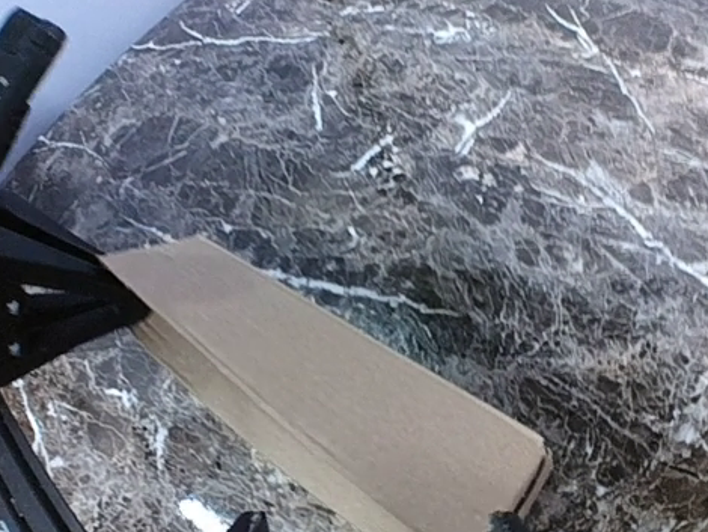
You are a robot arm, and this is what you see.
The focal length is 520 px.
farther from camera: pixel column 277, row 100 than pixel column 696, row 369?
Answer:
Yes.
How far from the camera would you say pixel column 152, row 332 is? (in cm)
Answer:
21.4 centimetres.
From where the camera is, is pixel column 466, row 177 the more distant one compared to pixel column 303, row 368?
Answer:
Yes.
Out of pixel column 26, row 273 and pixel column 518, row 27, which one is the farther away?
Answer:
Pixel column 518, row 27.
